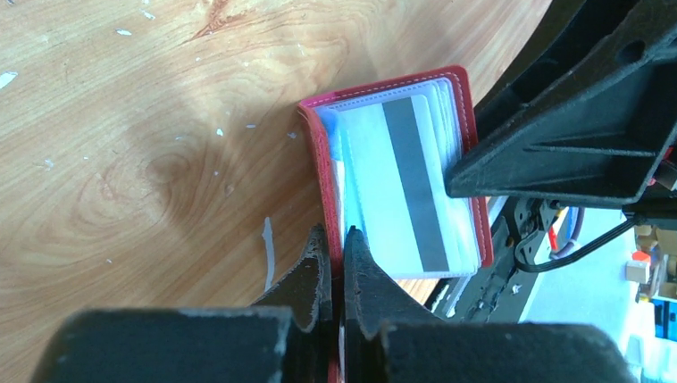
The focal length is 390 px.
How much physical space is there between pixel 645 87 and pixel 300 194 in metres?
0.145

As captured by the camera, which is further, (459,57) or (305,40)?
(459,57)

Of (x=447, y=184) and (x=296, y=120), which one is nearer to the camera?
(x=447, y=184)

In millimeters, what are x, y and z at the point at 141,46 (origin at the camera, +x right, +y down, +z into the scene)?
(-67, -50, 132)

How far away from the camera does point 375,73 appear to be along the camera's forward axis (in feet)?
0.698

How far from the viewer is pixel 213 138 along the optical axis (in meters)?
0.151

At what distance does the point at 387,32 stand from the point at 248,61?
0.310ft

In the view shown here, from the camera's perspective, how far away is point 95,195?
12.4cm

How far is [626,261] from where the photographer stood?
2.262 ft

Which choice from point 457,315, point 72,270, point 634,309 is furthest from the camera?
point 634,309

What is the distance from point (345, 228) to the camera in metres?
0.130

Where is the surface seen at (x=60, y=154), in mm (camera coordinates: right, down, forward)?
(-85, -11, 118)

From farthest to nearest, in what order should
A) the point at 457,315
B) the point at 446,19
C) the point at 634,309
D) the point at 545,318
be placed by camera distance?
the point at 634,309 → the point at 545,318 → the point at 457,315 → the point at 446,19

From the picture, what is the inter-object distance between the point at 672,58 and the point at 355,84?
0.129 m

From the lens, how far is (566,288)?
0.456m

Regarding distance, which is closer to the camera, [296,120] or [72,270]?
[72,270]

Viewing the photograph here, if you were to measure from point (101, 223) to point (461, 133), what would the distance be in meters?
0.136

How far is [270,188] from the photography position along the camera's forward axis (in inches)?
6.68

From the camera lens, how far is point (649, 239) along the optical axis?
3.613 metres

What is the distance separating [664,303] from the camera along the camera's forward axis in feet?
10.920

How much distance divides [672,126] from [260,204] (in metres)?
0.162

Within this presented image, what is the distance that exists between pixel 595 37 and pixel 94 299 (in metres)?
0.211

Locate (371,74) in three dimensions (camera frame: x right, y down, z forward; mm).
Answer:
(18, -64, 210)
